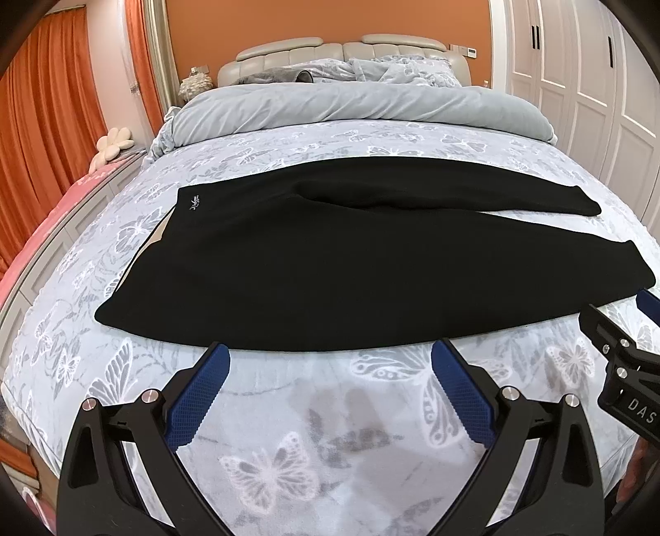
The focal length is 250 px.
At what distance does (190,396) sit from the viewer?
0.072m

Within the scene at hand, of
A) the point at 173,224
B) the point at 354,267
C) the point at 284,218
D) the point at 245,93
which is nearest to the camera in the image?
the point at 354,267

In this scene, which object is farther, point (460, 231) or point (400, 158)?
point (400, 158)

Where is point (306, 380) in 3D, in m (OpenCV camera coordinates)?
(-0.018, 0.091, 0.189)

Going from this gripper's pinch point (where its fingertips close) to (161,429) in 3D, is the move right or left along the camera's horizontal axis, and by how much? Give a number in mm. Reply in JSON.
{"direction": "left", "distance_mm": 52}

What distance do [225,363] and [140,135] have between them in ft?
7.466

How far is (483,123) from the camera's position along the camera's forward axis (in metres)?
0.708

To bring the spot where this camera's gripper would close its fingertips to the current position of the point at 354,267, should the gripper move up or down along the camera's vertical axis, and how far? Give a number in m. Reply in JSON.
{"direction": "up", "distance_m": 0.035}

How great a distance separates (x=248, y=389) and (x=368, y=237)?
0.201 meters

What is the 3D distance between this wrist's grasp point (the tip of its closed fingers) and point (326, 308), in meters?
0.098

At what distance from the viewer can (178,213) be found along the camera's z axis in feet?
1.307

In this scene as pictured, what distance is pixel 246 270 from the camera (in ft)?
0.887

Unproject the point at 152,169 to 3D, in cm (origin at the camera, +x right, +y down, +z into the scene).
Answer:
(-66.2, -37.1, 73.6)

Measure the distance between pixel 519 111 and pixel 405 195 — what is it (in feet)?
2.907

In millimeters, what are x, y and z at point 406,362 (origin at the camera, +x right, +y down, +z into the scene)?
(64, 77, 190)

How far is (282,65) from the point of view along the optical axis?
1.294m

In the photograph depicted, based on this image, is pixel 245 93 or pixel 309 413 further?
pixel 245 93

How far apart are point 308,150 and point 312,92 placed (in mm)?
443

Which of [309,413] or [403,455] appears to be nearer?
[403,455]

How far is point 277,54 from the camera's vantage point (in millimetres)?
1285

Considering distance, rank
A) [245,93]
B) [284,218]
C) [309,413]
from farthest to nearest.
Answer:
[245,93], [284,218], [309,413]

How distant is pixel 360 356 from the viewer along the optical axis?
200mm

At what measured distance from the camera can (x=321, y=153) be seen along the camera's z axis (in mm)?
540

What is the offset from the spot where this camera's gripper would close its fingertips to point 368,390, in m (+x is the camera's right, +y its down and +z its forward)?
(0.031, 0.060, 0.048)

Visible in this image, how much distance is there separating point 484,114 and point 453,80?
66.1cm

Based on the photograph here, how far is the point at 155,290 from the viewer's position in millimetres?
262

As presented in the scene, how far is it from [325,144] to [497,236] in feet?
1.574
